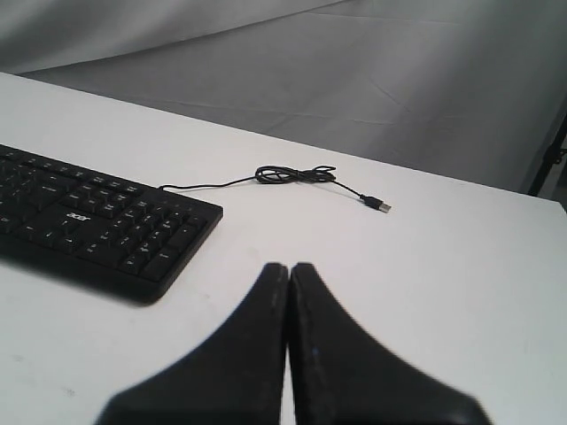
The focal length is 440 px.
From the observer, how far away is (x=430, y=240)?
18.22 inches

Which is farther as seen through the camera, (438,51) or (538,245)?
(438,51)

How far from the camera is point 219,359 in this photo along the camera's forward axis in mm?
68

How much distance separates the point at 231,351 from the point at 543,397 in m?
0.33

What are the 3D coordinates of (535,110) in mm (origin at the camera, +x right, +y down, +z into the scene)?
(506, -171, 883)

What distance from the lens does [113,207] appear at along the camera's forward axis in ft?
1.32

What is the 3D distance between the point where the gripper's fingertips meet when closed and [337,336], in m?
0.04

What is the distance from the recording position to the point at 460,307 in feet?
1.24

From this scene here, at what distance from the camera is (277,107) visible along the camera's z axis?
3.307ft

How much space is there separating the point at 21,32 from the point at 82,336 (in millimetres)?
992

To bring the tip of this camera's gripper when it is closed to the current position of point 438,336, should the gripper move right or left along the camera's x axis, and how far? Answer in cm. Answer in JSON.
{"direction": "right", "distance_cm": 12.1}

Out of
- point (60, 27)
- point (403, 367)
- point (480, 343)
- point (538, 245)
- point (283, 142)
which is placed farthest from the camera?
point (60, 27)

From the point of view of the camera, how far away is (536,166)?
0.94 metres

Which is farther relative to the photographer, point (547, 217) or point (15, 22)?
point (15, 22)

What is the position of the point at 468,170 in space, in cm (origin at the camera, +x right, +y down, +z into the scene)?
(41.0, -5.5, 97.2)

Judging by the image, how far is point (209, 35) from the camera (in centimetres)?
96.2

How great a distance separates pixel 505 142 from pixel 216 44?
0.65 m

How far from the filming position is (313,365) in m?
0.07

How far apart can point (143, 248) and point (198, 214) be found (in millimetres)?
69

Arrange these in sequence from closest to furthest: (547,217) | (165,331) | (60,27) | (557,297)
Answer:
(165,331)
(557,297)
(547,217)
(60,27)

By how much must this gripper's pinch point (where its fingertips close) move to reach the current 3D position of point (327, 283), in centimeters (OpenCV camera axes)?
(3.7, 4.4, 26.2)

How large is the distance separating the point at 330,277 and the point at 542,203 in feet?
1.15

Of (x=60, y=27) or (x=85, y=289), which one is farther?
(x=60, y=27)

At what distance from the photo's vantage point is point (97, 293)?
339 millimetres

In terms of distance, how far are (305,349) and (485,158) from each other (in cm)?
98.4

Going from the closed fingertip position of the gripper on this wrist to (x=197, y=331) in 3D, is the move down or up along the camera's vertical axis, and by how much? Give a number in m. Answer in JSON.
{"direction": "down", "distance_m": 0.066}

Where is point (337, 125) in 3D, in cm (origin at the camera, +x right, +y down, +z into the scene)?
(12.3, -15.9, 99.3)
